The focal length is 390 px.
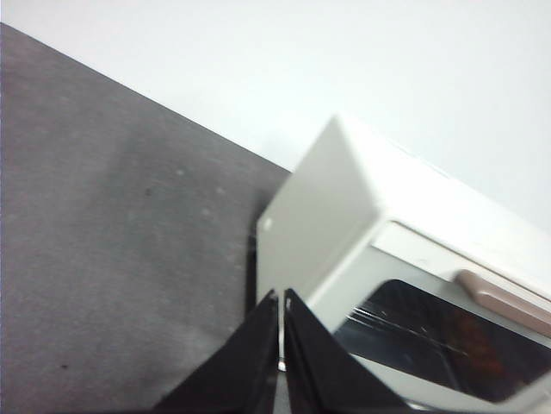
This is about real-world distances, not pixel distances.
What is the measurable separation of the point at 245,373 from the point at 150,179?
0.472 meters

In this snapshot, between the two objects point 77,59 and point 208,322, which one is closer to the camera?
point 208,322

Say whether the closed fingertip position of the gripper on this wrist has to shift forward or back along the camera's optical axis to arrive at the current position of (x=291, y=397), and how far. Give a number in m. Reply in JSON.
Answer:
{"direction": "back", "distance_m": 0.036}

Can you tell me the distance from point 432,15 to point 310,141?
0.294m

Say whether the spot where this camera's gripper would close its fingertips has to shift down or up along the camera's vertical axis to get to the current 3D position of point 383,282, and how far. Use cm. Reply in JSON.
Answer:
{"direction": "down", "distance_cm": 3.0}

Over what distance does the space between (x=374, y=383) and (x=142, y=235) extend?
1.275ft

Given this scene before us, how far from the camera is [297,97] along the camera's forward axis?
0.716 metres

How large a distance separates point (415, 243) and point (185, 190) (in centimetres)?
35.2

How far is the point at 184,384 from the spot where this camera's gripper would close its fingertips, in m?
0.063

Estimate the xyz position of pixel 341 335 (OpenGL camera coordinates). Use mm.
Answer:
(53, -114, -352)

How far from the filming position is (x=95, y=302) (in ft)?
1.081

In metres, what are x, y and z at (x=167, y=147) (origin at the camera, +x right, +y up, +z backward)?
(-0.177, 0.093, -0.604)

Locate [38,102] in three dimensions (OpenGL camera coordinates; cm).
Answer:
(-31.6, 13.7, -51.0)

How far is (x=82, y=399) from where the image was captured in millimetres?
267

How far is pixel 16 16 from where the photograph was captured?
24.29 inches

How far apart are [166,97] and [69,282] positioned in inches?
17.95

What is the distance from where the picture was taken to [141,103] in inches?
26.49

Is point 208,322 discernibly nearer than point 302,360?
No

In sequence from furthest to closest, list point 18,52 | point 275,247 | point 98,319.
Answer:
point 18,52 > point 275,247 > point 98,319

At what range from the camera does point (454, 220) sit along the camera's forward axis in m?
0.322

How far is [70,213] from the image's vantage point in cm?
39.1

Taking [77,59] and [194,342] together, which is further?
[77,59]

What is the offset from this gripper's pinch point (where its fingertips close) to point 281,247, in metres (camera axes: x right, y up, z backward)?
(-0.001, -0.013, -0.262)

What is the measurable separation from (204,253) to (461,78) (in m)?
0.568

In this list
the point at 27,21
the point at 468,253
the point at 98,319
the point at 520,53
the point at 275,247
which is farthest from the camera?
the point at 520,53

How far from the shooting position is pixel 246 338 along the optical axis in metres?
0.088

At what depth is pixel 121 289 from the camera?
0.354 m
